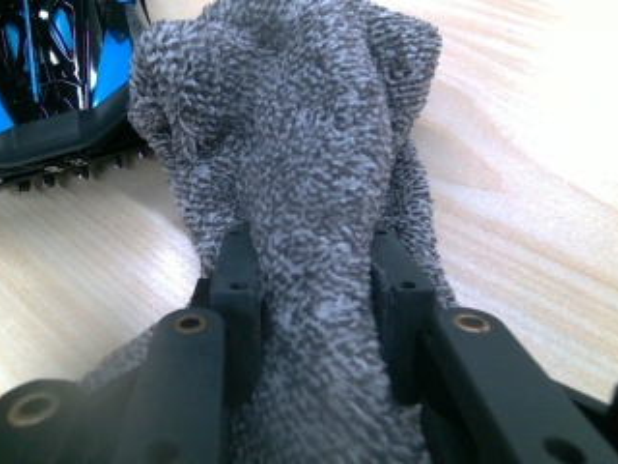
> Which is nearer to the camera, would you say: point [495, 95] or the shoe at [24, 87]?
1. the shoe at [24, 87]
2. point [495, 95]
1
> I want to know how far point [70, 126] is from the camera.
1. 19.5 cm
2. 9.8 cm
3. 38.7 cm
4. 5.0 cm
2
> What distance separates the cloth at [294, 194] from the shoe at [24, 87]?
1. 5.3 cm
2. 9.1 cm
2
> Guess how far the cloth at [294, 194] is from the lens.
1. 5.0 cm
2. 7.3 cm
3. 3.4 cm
2
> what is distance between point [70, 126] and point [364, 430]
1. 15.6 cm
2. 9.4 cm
2
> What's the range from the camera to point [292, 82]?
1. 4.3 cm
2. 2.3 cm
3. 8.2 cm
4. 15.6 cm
3
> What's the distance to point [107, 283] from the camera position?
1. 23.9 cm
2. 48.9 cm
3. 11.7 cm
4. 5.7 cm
3
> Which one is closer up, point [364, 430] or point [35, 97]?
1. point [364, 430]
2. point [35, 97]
1
